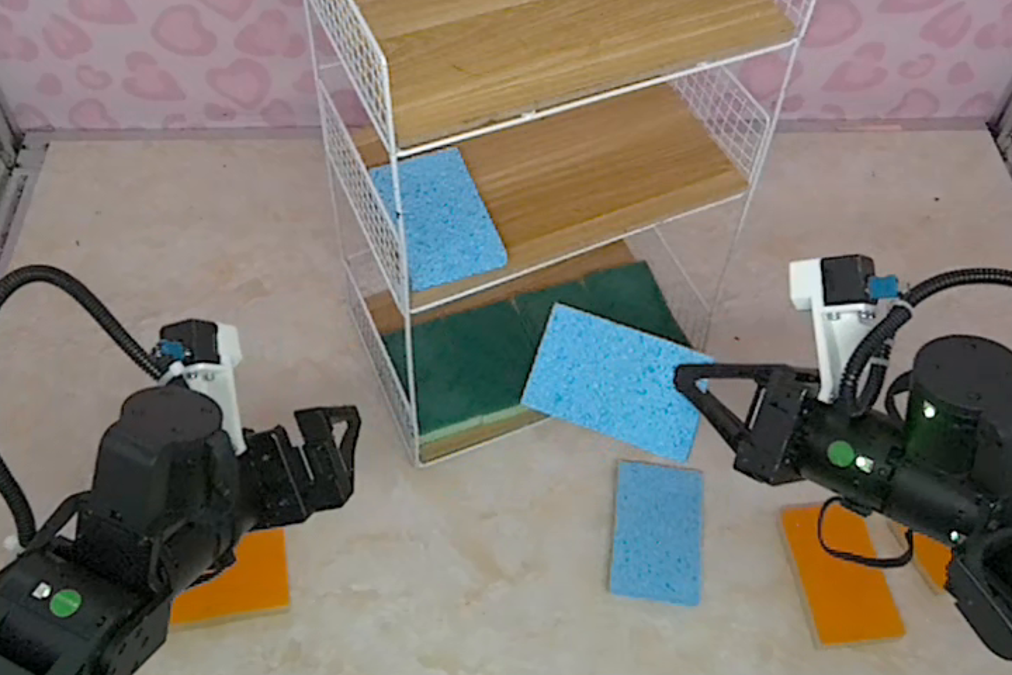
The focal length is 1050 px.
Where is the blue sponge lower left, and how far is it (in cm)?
(449, 228), 80.4 cm
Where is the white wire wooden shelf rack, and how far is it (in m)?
(534, 56), 0.700 m
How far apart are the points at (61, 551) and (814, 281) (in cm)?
47.7
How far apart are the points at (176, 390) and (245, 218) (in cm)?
55.7
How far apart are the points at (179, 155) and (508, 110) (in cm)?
65.9
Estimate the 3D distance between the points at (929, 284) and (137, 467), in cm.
48.0
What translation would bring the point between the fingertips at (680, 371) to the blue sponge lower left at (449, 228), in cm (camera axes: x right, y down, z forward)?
-16.0, -9.8, 8.0
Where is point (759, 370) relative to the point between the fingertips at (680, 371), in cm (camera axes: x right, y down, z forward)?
3.9, -0.8, -5.2
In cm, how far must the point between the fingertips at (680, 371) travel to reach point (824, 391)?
10.9
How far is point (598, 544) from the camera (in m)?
0.914
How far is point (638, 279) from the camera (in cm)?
106.2
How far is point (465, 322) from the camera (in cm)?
103.1
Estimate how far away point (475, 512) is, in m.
0.939
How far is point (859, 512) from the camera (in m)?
0.636
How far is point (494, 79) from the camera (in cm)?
68.7
